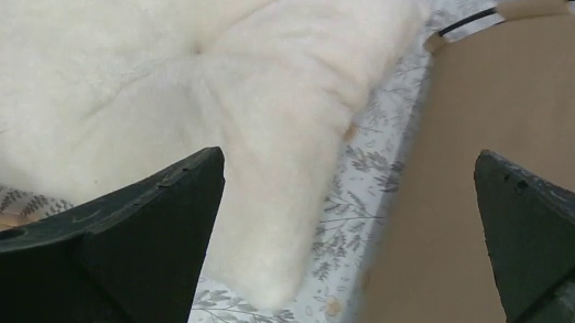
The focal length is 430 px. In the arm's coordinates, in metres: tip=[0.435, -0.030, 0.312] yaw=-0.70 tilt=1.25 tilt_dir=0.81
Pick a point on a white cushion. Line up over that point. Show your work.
White cushion: at (185, 54)
Where the gripper would land: (296, 219)
Offset right in the image: about -0.105 m
Offset up in the image: about 0.137 m
Image right, in the arm's axes = (cos(yaw), sin(yaw)) = (cos(-0.70), sin(-0.70)) = (0.765, -0.644)
Image up, in the arm's axes = (-sin(yaw), cos(yaw)) = (0.644, 0.765)
Move = offset right * image right + offset up * image up = -0.105 * (0.765, -0.644) + 0.137 * (0.644, 0.765) = (0.008, 0.172) m
Goal = tip + move = (0.435, -0.030) + (0.008, 0.172) = (0.443, 0.142) m
Distance to move = sqrt(0.008^2 + 0.172^2) = 0.172 m
Lined up before the move (within 0.02 m)? 0.172 >= 0.02, so no
